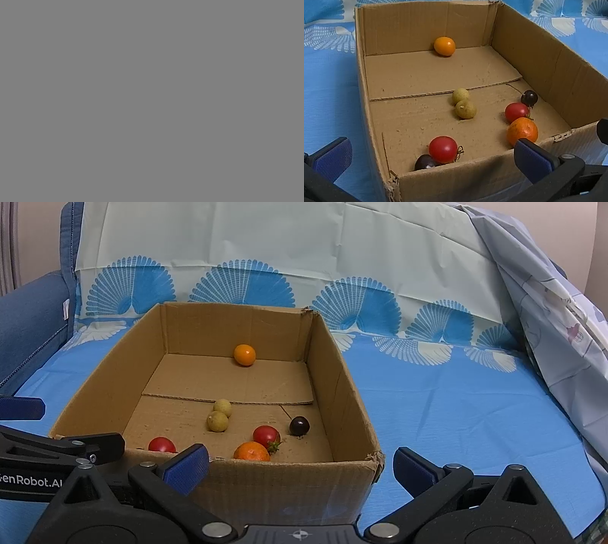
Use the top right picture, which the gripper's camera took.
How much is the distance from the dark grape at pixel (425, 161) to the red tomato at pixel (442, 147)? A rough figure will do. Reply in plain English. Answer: approx 24 millimetres
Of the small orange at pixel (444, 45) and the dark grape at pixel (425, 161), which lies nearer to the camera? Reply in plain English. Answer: The dark grape is closer to the camera.
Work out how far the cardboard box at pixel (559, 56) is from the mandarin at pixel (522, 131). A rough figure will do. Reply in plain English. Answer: roughly 140 millimetres
